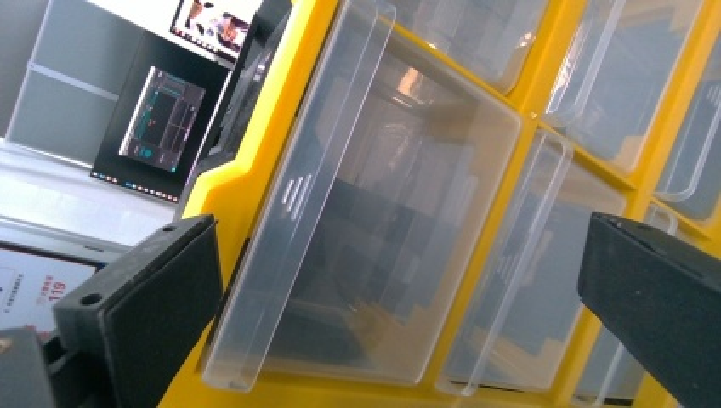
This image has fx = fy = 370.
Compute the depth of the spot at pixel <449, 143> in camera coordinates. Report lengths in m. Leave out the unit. 0.135
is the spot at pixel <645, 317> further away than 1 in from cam Yes.
